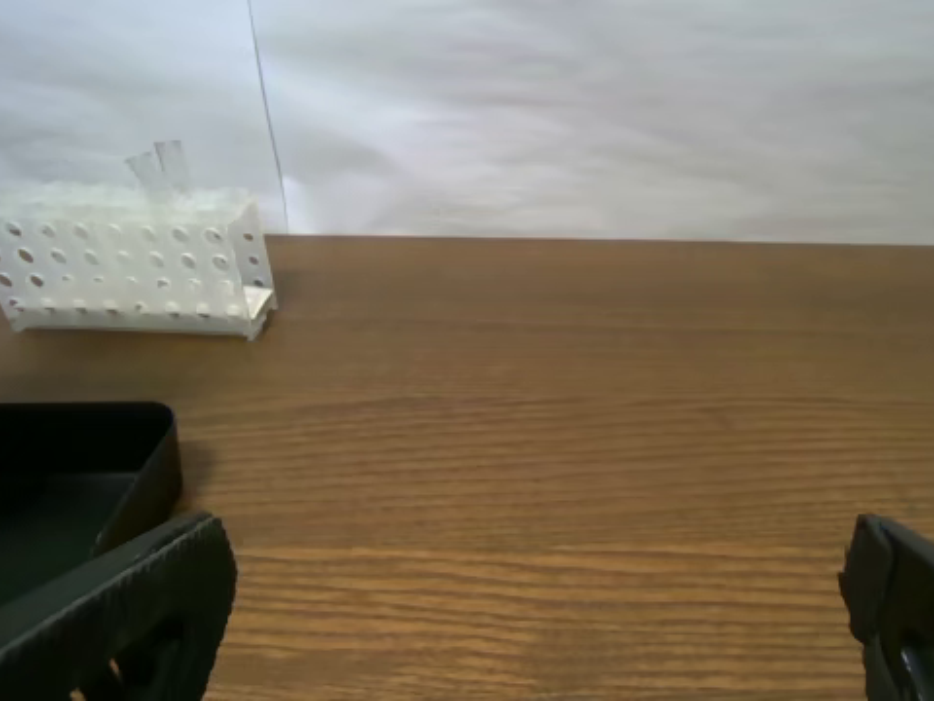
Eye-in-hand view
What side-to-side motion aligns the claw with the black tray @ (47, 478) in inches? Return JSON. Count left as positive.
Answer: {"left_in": 10.4}
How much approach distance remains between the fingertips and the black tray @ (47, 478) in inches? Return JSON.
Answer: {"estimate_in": 7.4}
